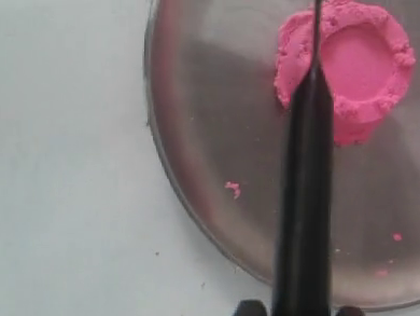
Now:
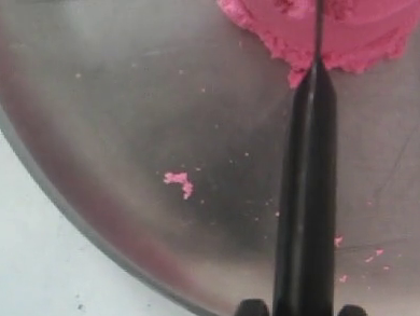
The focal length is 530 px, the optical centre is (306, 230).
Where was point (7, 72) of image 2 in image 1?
[166, 120]
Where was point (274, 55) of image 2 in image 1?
hidden
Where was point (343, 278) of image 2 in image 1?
hidden
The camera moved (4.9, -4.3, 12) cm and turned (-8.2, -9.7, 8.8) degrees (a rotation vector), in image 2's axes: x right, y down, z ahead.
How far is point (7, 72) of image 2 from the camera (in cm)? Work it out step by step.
In image 1: (166, 120)
Lens distortion: small
Without the rotation = (166, 120) rotated by (8.2, 9.7, -8.8) degrees = (234, 59)
Shift in x = 234 - 7 = 227 px
Pixels from centre = 234 - 306 = -72 px
Depth = (focal length * move right - pixels from centre * move ahead) / shift = (530 * 4.9 - (-72) * 12) / 227 = (2597 - (-864)) / 227 = 3461 / 227 = 15.2 cm
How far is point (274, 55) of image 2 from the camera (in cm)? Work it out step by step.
In image 1: hidden, so can't triangulate
Estimated depth ≈ 16.1 cm
